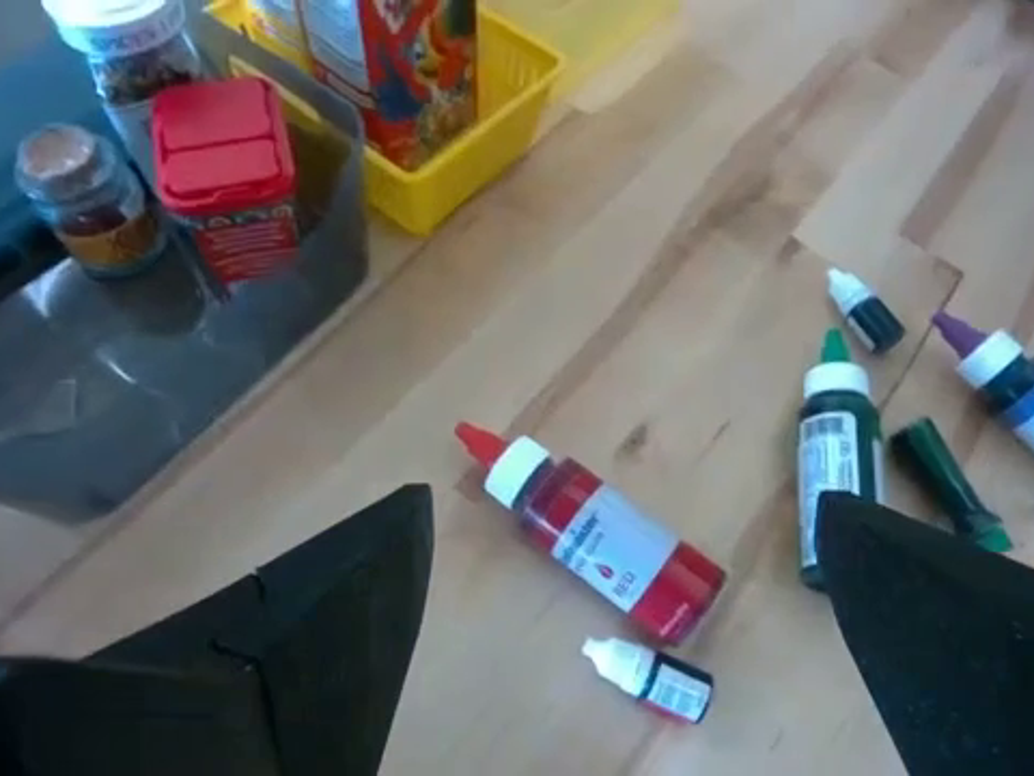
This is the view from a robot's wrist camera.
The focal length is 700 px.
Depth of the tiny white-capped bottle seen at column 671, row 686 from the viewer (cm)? 24.7 cm
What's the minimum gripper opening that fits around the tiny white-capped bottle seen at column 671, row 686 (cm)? 1.8 cm
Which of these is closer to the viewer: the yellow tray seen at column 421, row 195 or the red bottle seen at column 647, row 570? the red bottle
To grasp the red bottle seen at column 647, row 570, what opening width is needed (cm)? 3.4 cm
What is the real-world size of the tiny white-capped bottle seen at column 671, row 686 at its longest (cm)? 4.9 cm
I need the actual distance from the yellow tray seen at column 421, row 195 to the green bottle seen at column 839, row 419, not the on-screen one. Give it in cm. 20.6 cm
